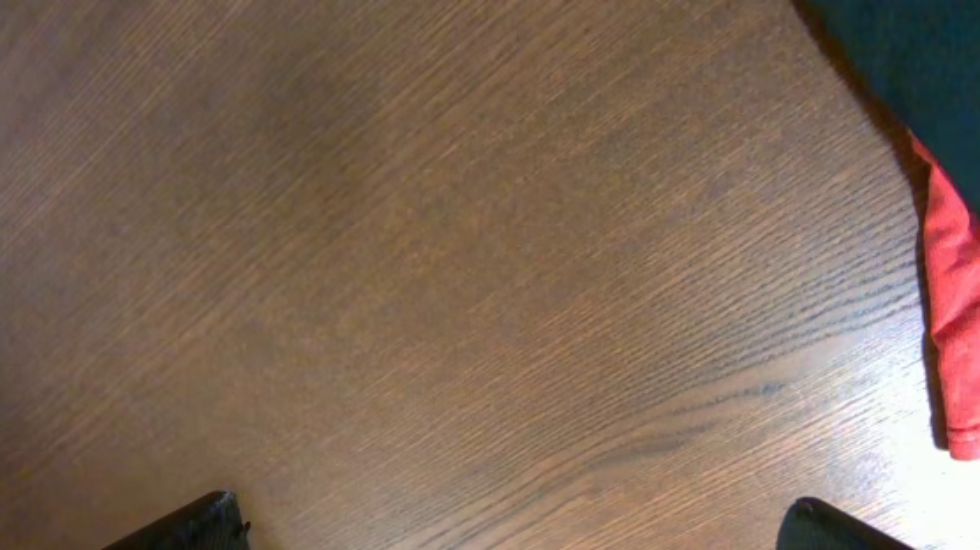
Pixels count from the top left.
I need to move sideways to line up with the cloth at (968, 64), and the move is 162 millimetres right.
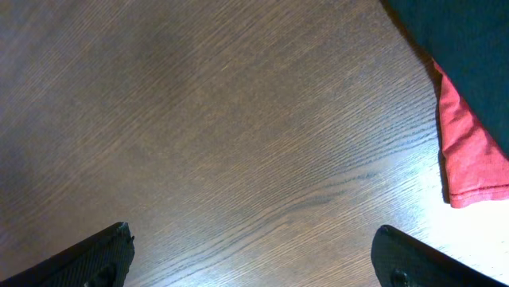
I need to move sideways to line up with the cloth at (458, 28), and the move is 162 millimetres right.
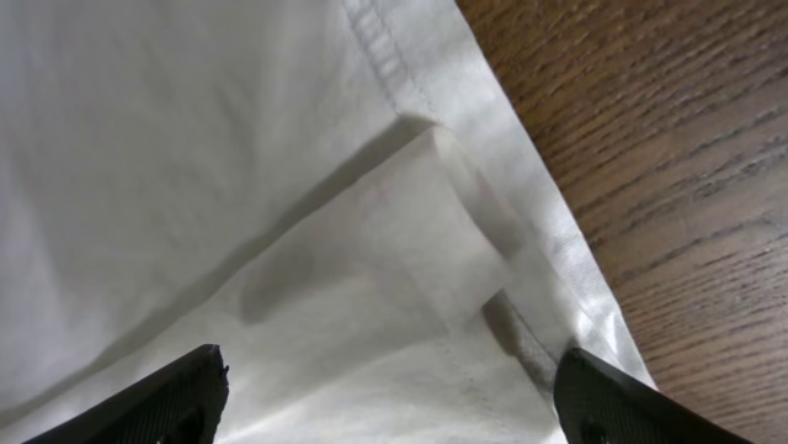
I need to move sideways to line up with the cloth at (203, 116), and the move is 51 millimetres left.
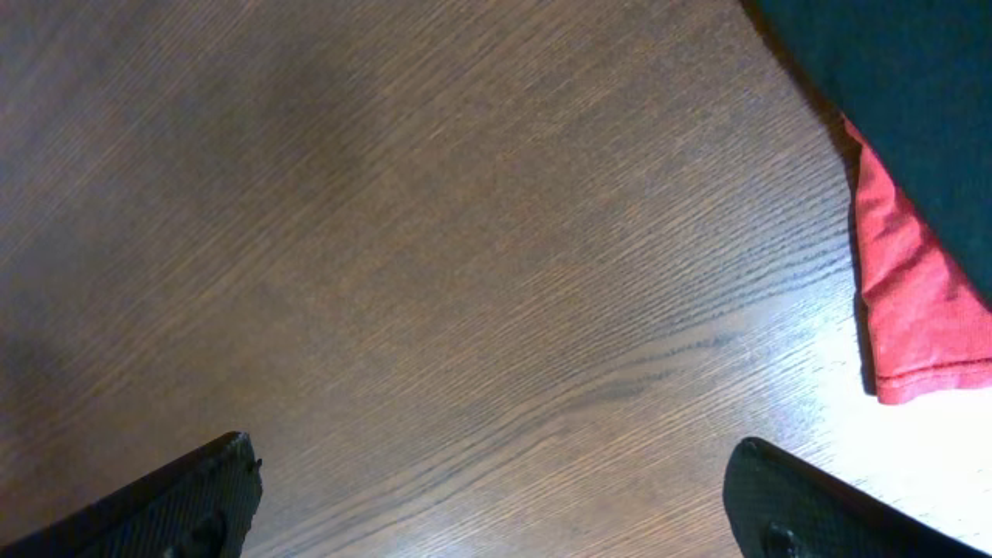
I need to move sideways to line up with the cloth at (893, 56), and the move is 162 millimetres right.
